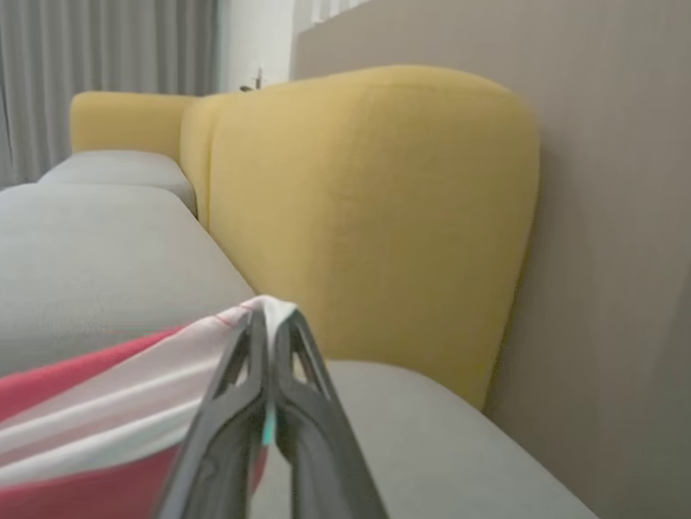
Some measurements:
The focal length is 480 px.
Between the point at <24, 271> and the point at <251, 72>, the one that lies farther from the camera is the point at <251, 72>.
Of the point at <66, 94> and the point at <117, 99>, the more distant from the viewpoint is the point at <66, 94>.
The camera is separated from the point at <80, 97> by 2.5 m.
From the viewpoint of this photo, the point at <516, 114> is 0.6 m away.
